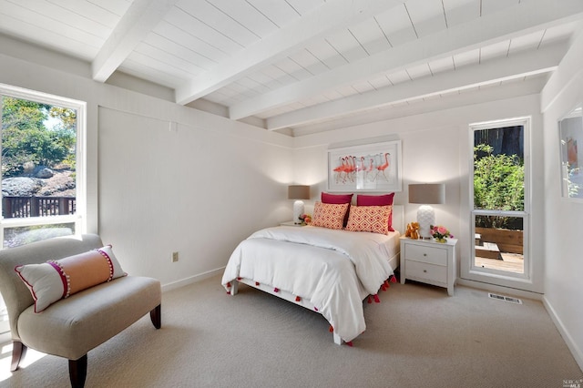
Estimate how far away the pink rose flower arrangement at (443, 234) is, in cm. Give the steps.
Opposite edges: (431, 235), (453, 235)
True span ≈ 26.5 cm
Span in pixels = 453 - 431 = 22 px
Focal length ≈ 240 px
Depth = focal length × true span / span in pixels = 240 × 26.5 / 22 = 289.1 cm
